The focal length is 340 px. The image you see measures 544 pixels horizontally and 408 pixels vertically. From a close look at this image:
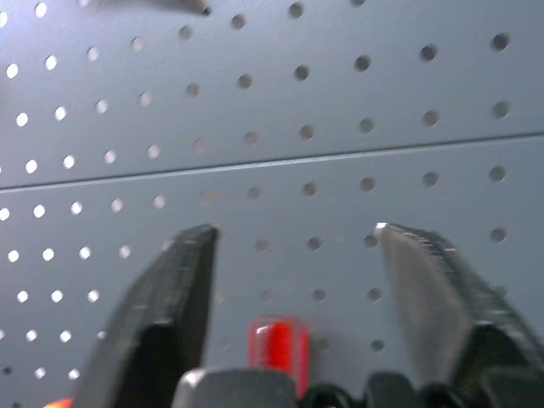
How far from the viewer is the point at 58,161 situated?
17.9 cm

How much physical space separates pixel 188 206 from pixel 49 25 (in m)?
0.12

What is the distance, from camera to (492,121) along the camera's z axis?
5.55 inches

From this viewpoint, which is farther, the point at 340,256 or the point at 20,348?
the point at 20,348

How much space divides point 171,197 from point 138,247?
3.3cm

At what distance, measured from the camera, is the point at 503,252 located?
0.475 ft

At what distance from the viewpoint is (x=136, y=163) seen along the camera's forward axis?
0.560 feet

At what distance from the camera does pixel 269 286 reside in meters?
0.16

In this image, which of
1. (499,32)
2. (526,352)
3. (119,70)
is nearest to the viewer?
(526,352)

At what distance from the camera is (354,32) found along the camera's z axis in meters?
0.14

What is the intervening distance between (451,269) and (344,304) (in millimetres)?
88

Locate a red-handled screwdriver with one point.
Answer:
[277, 345]

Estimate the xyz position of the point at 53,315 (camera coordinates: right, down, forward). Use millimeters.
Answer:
(-121, 61, 184)

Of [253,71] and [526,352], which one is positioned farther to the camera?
[253,71]

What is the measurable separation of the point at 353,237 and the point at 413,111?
0.06 meters

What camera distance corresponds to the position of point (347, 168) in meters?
0.15

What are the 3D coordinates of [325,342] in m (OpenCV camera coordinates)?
(0.026, 0.064, 0.156)

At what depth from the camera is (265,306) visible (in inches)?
6.32
